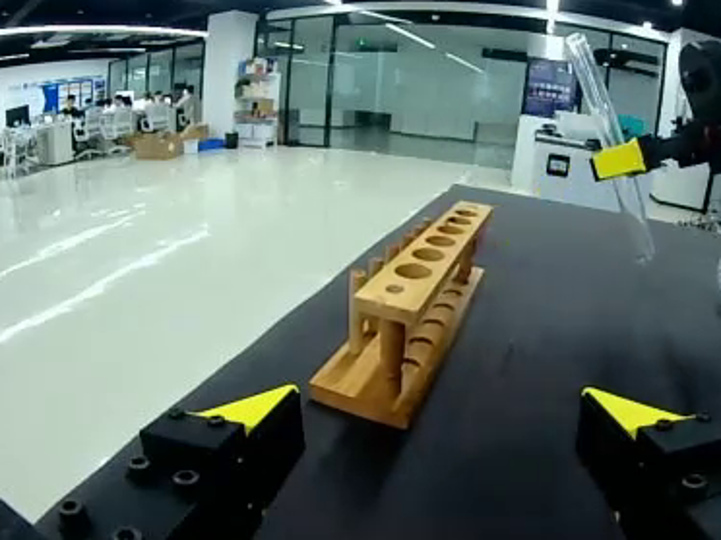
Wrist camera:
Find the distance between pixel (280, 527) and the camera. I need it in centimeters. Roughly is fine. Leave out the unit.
17

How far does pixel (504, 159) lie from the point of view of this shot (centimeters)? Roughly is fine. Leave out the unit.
517

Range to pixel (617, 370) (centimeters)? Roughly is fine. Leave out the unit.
28

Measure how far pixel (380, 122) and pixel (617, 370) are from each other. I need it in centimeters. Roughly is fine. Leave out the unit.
597

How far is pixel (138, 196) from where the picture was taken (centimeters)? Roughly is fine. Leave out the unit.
400

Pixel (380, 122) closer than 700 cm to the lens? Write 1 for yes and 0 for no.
1

